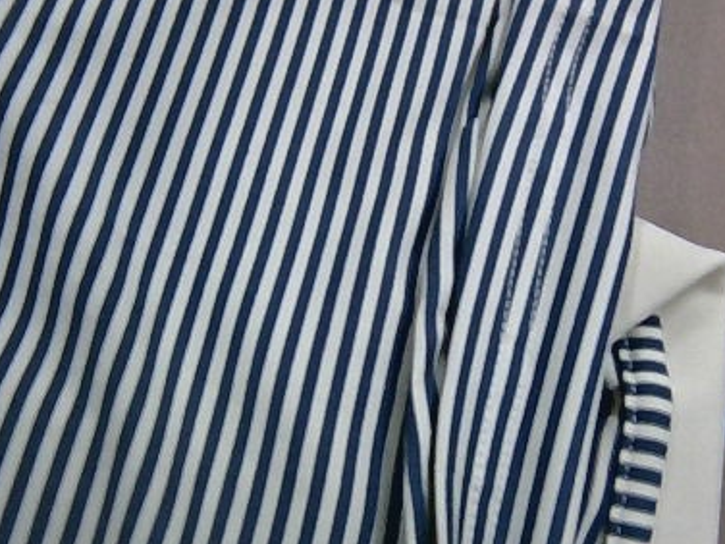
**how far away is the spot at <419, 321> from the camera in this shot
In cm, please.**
approx. 20.5cm

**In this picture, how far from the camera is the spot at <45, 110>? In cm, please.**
approx. 21.0cm

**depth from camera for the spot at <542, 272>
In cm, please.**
approx. 20.8cm

